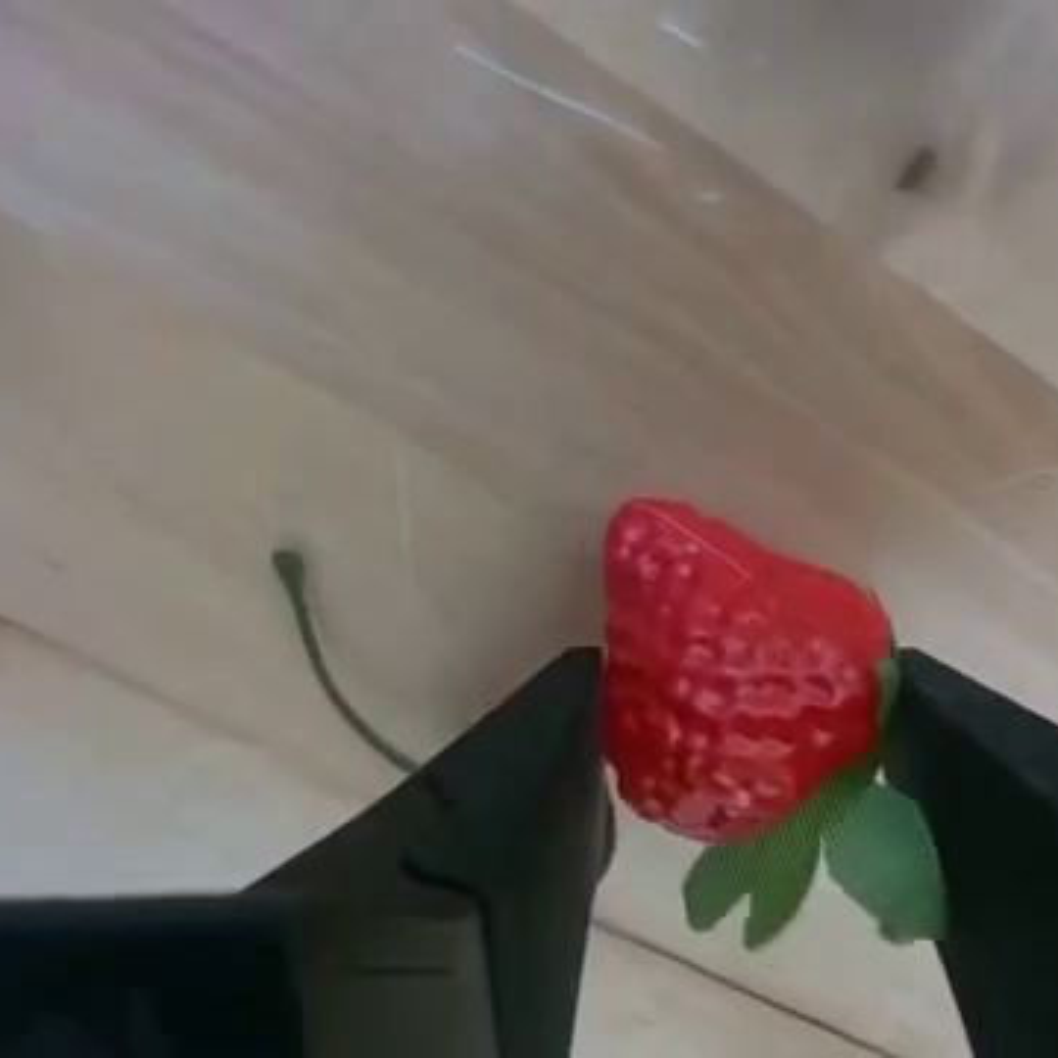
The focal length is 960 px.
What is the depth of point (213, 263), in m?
0.097
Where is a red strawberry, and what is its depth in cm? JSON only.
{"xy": [747, 636], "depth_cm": 9.3}
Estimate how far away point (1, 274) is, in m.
0.096
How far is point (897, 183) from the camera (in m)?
0.097
